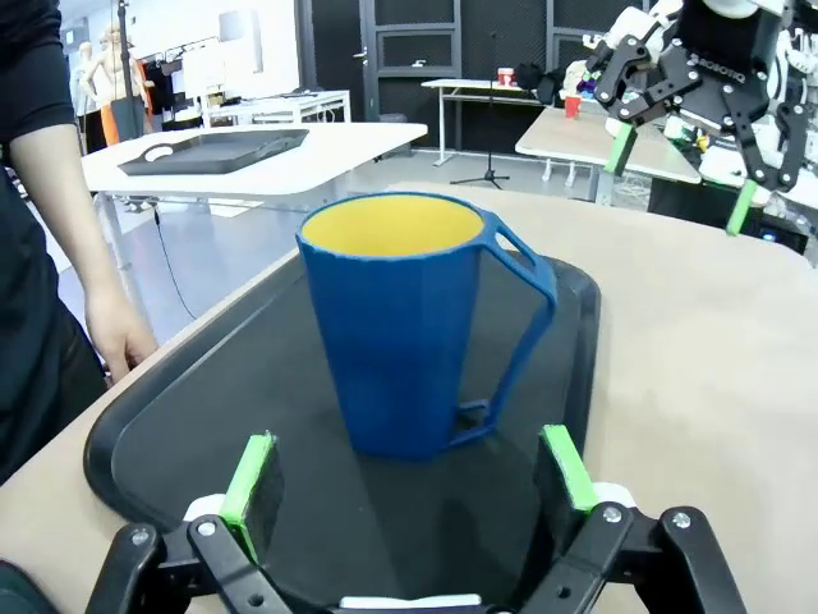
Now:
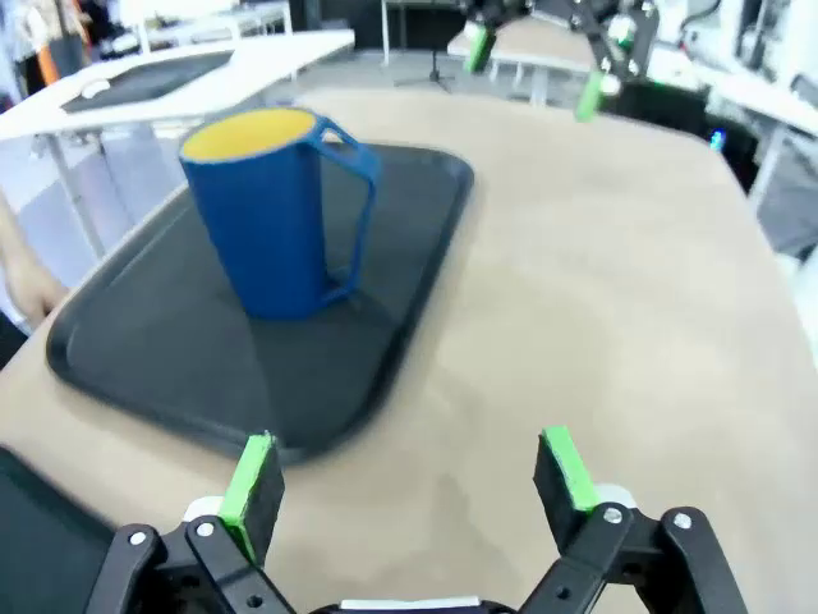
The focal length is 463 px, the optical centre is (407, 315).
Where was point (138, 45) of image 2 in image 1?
[200, 118]
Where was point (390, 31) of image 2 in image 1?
[446, 130]
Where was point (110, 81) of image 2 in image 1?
[174, 147]
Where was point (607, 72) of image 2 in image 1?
[760, 181]
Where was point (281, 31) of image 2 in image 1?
[341, 120]
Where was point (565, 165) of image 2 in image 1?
[682, 281]
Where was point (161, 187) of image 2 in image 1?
[213, 268]
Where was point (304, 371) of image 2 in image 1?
[437, 536]
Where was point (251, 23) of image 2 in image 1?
[312, 109]
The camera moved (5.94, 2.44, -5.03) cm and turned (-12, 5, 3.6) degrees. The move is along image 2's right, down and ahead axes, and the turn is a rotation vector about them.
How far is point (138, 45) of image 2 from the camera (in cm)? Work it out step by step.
In image 1: (200, 118)
Lens distortion: too large to triangulate
Depth ≈ 287.5 cm
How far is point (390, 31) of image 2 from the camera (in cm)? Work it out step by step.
In image 1: (446, 130)
Lens distortion: too large to triangulate
Depth ≈ 380.8 cm
